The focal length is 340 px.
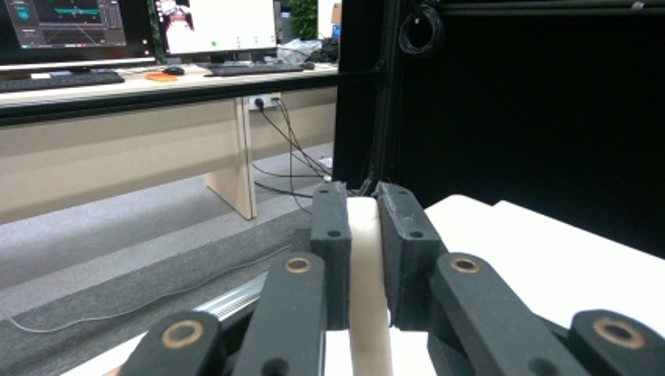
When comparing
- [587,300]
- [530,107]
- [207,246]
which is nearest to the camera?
[587,300]

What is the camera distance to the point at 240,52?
1786 mm

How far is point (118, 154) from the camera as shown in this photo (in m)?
1.320

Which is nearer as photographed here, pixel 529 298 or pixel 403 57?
pixel 529 298

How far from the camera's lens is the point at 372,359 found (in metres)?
0.098

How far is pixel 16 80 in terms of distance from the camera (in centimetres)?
126.8

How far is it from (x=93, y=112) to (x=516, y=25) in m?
1.218

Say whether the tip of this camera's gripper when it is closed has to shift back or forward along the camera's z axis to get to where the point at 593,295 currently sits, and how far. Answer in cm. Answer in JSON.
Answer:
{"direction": "forward", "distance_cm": 32.7}

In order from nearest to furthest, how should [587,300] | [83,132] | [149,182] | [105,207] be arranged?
1. [587,300]
2. [83,132]
3. [149,182]
4. [105,207]

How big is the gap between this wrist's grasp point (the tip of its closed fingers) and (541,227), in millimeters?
584

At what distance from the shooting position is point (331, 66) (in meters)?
1.777

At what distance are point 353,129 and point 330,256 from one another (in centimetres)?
148.0

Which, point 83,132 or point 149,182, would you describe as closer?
point 83,132

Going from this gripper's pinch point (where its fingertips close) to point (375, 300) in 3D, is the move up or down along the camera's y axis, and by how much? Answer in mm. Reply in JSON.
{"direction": "down", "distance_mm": 24}

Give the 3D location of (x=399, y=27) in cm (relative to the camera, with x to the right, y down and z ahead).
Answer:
(25.5, -61.5, 129.3)

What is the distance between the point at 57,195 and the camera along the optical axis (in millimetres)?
1250

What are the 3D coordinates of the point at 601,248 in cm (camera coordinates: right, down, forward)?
(42.2, 9.4, 52.9)

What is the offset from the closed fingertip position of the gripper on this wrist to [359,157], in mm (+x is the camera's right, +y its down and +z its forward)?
(121, -153, 1492)

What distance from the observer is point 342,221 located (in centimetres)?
8.7

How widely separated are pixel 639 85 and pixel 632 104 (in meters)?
0.048

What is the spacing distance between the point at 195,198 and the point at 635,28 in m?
2.030

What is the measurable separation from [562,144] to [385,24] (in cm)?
77.3

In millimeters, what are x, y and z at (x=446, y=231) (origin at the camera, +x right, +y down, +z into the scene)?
(202, 76, 603)

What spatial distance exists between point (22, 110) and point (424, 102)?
122.8 cm

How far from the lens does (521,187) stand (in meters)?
1.175

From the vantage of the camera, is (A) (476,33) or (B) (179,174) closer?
(A) (476,33)

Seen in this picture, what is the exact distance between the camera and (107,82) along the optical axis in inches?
50.03
